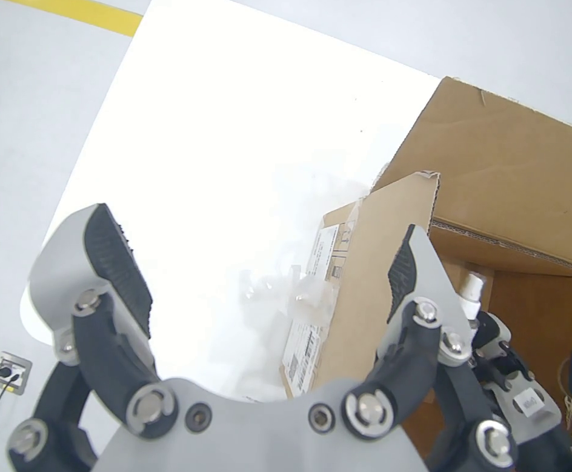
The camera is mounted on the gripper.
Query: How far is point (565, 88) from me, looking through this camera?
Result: 134.8 cm.
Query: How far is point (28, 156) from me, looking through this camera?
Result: 93.4 cm.
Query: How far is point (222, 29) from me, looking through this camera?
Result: 43.6 cm.
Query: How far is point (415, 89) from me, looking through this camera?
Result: 50.0 cm.
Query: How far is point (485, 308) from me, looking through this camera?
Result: 47.9 cm.
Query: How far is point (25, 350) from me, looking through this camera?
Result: 90.9 cm.
